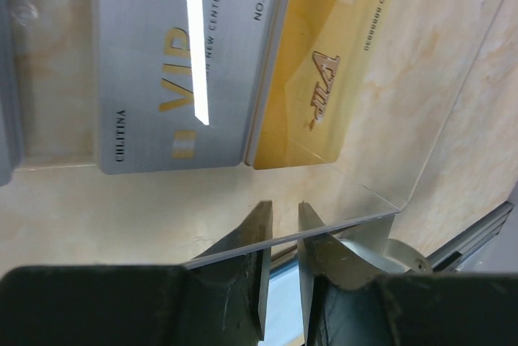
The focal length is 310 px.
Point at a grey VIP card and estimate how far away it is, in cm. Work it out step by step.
Location: (155, 138)
Edge pixels: (99, 86), (255, 86)
Size in the image = 255 - 99 = 156 px
Actual size ~ 5.5 cm
Depth = focal length * actual size / size in the image = 310 * 5.5 / 156 = 10.9 cm
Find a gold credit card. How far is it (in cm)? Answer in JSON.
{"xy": [331, 28], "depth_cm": 14.1}
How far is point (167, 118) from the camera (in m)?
0.112
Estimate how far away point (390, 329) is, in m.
0.029
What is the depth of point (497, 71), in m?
0.285
